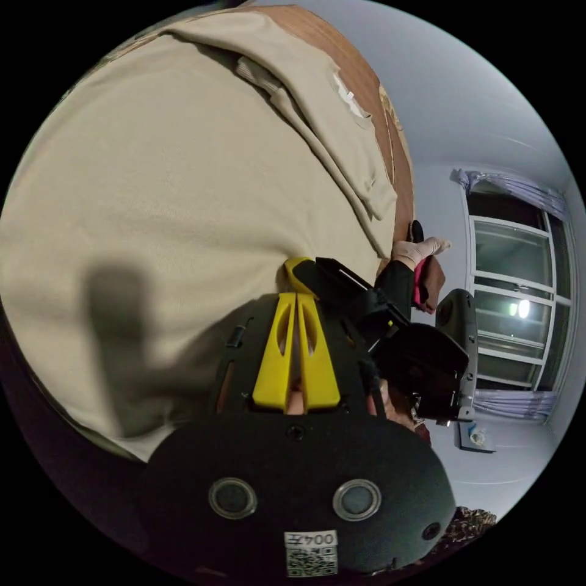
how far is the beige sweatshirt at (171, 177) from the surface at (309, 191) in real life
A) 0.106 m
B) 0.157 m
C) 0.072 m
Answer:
B
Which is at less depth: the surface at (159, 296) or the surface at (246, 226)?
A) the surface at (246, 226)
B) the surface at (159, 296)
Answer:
B
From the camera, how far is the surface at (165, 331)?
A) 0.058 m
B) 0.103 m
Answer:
B
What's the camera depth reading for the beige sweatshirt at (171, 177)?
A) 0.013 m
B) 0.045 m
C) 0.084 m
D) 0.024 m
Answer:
C
